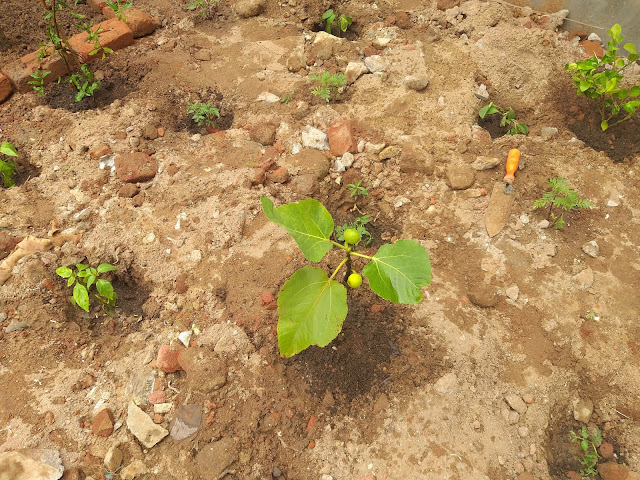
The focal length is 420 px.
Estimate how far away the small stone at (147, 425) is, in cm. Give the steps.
Opposite edges: (128, 404), (166, 436)
Real span: about 24.0 cm
Span in the image = sqrt((166 - 128)^2 + (436 - 404)^2) = 50 px
Depth = focal length * real span / span in the image = 420 * 24.0 / 50 = 201.6 cm
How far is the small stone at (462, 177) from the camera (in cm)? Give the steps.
Opposite edges: (445, 177), (475, 177)
Real span: about 20.6 cm
Span in the image = 475 - 445 = 30 px
Depth = focal length * real span / span in the image = 420 * 20.6 / 30 = 288.4 cm
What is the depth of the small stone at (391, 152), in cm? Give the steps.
Opposite edges: (378, 157), (400, 148)
Real span: about 17.7 cm
Span in the image = sqrt((400 - 378)^2 + (157 - 148)^2) = 24 px
Depth = focal length * real span / span in the image = 420 * 17.7 / 24 = 309.8 cm
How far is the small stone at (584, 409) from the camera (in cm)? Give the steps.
Opposite edges: (583, 399), (583, 423)
Real span: about 12.2 cm
Span in the image = 423 - 399 = 24 px
Depth = focal length * real span / span in the image = 420 * 12.2 / 24 = 213.5 cm
